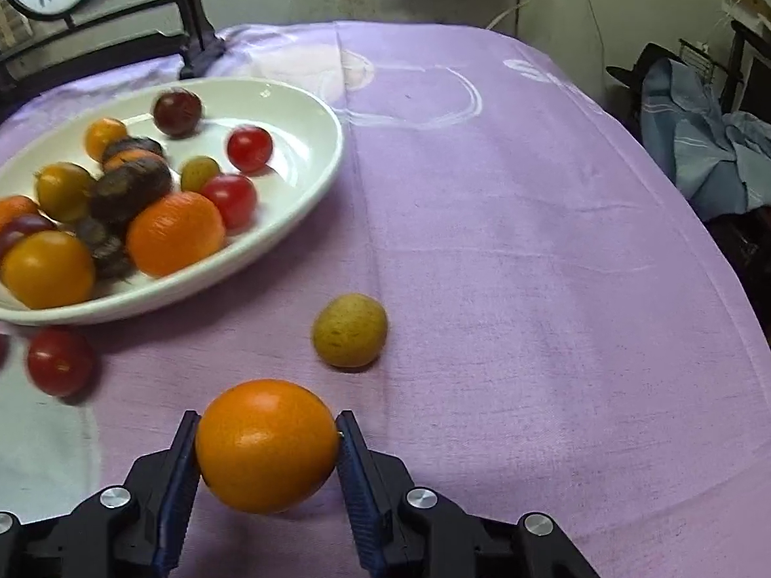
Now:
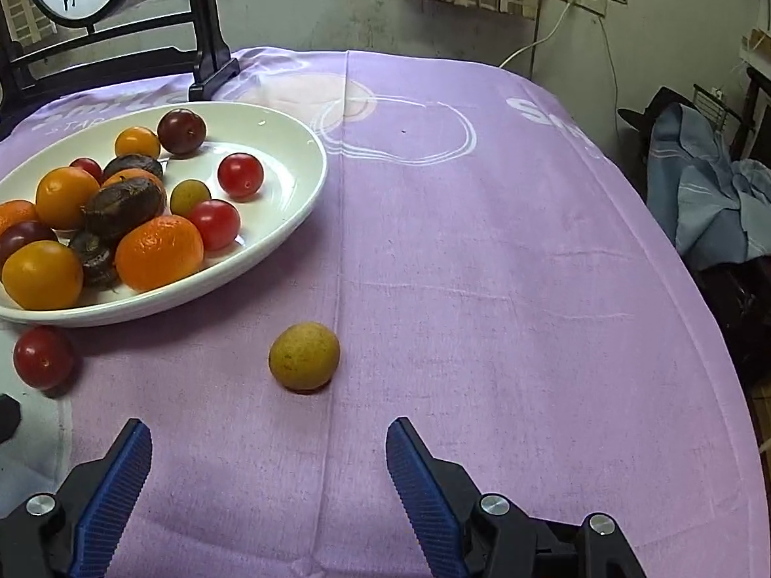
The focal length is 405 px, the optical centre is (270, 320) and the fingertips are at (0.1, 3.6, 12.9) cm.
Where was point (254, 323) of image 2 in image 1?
[287, 301]
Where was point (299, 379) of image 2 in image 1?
[348, 356]
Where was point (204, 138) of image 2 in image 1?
[202, 116]
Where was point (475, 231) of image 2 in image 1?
[498, 189]
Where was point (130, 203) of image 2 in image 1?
[139, 182]
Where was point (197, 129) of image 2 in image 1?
[193, 108]
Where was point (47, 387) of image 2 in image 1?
[66, 393]
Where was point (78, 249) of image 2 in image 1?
[84, 238]
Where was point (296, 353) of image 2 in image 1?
[344, 328]
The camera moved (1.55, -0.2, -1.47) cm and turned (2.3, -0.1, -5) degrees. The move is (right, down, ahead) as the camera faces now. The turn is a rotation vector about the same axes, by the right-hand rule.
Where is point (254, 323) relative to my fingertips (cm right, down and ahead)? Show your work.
Same point in image 1: (287, 301)
Lens distortion: small
Corrected for the turn = (287, 301) rotated by (-2.3, 0.1, 5) degrees = (289, 319)
Shift in x = 289 - 254 = 35 px
Pixels from centre = 289 - 270 = 19 px
Depth = (focal length · move right - pixels from centre · move ahead) / shift = (405 · 1.55 - 19 · (-1.47)) / 35 = (627.75 - (-27.93)) / 35 = 655.68 / 35 = 18.7 cm
Right of the camera = (x - centre x) · depth / focal length = (254 - 270) · 18.7 / 405 = -0.7 cm
Down from the camera = (y - centre y) · depth / focal length = (323 - 320) · 18.7 / 405 = 0.1 cm
From the fingertips = (right, down, depth) - fingertips = (-0.7, 0.1, 18.7) - (0.1, 3.6, 12.9) = (-0.8, -3.5, 5.8) cm
Is that point where the fingertips would close? no
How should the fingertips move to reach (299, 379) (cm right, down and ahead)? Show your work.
Same point in image 1: (348, 356)
Lens distortion: small
Corrected for the turn = (348, 356) rotated by (-2.3, 0.1, 5) degrees = (345, 379)
Shift in x = 345 - 299 = 46 px
Pixels from centre = 345 - 270 = 75 px
Depth = (focal length · move right - pixels from centre · move ahead) / shift = (405 · 1.55 - 75 · (-1.47)) / 46 = (627.75 - (-110.25)) / 46 = 738 / 46 = 16.0 cm
Right of the camera = (x - centre x) · depth / focal length = (299 - 270) · 16.0 / 405 = 1.1 cm
Down from the camera = (y - centre y) · depth / focal length = (379 - 320) · 16.0 / 405 = 2.3 cm
From the fingertips = (right, down, depth) - fingertips = (1.1, 2.3, 16.0) - (0.1, 3.6, 12.9) = (1.0, -1.3, 3.1) cm
Is that point where the fingertips would close? no
